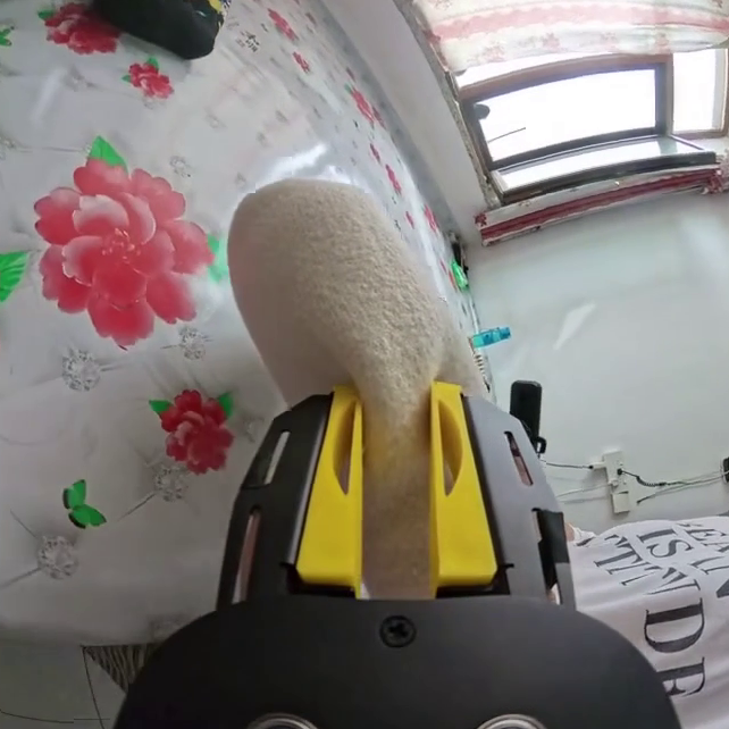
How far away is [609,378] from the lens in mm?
1445

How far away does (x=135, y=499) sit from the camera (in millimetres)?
213

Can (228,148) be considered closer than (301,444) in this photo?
No

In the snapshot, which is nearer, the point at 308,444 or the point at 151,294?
the point at 308,444

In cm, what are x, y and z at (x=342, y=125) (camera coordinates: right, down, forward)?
(-9.2, -77.0, 87.5)

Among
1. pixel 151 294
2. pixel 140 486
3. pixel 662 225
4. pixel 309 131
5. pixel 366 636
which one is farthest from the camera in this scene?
pixel 662 225

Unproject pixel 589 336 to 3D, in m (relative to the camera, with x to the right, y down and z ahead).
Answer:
(1.328, -0.185, 1.591)

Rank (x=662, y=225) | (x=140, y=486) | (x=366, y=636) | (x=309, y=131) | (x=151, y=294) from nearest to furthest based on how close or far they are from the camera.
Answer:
(x=366, y=636)
(x=140, y=486)
(x=151, y=294)
(x=309, y=131)
(x=662, y=225)

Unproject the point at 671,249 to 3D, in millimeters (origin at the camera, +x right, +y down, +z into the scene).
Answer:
(1992, -815, 1402)

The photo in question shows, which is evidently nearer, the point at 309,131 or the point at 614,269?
the point at 309,131

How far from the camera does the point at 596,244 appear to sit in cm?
173.9

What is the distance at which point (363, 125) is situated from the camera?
3.542 ft

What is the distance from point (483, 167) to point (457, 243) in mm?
604

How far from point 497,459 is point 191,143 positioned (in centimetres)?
50.7

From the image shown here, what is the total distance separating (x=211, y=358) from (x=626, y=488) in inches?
71.45

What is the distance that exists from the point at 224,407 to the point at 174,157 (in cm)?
32.0

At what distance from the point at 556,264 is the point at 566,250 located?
137 millimetres

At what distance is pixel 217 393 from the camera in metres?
0.323

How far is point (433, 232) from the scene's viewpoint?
1.700 m

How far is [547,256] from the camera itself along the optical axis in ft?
6.369

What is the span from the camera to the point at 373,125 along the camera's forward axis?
1188 mm

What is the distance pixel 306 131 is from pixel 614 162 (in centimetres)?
173.3

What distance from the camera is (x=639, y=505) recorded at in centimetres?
111.0
